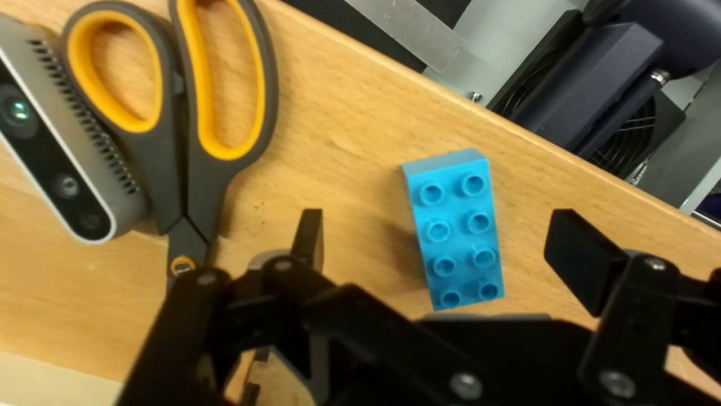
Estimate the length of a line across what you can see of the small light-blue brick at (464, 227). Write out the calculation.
Physical size ≈ 3.4 cm
Edges: (417, 238), (495, 221)
Apparent size = √((495 − 417)² + (238 − 221)²) = 80 px
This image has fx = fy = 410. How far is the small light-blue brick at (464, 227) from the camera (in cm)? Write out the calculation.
Depth = focal length × physical size / apparent size = 410 × 3.4 / 80 = 17.4 cm
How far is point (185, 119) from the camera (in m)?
0.173
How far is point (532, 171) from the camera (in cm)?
19.6
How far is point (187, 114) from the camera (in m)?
0.172
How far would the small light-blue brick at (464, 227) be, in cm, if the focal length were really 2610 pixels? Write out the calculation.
Depth = focal length × physical size / apparent size = 2610 × 3.4 / 80 = 110.9 cm
